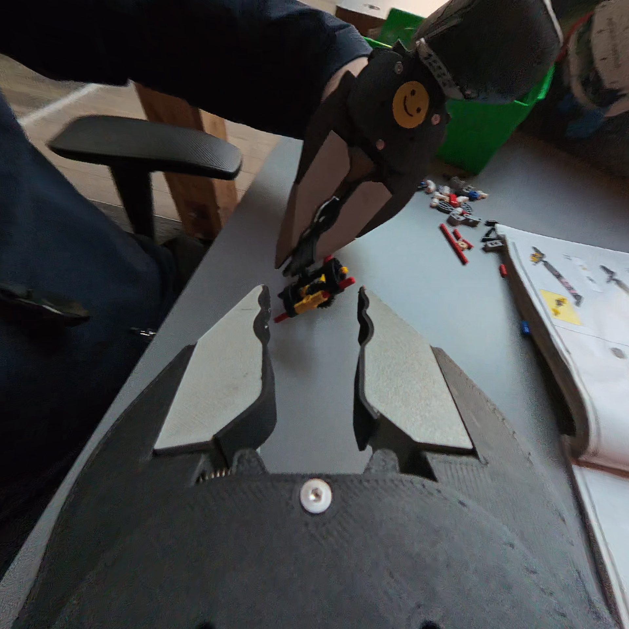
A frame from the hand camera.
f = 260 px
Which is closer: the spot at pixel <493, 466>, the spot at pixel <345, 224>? The spot at pixel <493, 466>
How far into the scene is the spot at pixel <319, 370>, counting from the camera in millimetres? 212 millimetres
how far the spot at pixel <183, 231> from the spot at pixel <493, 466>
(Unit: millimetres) 1367 millimetres
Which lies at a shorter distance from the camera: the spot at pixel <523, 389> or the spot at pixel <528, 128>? The spot at pixel <523, 389>
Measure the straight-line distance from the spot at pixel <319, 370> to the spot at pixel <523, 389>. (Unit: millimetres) 176 millimetres
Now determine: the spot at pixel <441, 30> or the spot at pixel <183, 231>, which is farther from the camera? The spot at pixel <183, 231>
